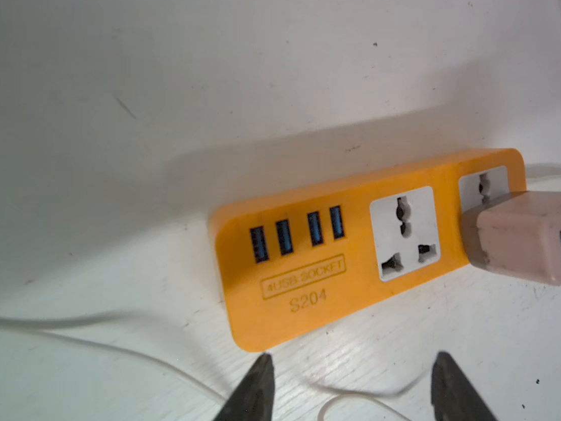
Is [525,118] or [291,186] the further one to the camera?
[525,118]

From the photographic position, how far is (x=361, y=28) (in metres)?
0.161

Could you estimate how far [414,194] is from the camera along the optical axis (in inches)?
5.64

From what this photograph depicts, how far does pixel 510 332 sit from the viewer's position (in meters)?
0.205

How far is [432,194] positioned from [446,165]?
0.051ft

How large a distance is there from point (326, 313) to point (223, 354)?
0.053 m

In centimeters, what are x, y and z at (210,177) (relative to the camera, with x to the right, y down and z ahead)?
(-2.8, -1.4, 15.4)

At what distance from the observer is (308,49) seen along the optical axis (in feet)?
0.514

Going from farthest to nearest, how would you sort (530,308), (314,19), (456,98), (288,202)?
(530,308)
(456,98)
(314,19)
(288,202)

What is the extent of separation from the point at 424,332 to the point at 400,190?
3.64 inches

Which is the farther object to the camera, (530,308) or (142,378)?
(530,308)

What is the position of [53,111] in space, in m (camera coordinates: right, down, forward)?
(-0.079, -0.034, 0.141)

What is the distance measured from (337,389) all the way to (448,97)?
16.0 centimetres

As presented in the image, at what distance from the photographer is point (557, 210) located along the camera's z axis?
111 mm

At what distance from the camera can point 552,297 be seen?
8.36 inches

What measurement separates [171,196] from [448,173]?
0.122 meters

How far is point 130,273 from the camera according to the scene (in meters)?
0.152

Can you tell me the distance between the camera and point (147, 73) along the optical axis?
0.477 feet

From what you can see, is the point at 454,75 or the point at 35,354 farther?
the point at 454,75

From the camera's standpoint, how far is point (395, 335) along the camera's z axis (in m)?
0.183

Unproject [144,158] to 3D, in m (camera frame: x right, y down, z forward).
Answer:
(-0.051, -0.020, 0.149)

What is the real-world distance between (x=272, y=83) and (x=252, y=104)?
13 millimetres

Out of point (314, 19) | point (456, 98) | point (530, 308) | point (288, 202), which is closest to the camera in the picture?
point (288, 202)
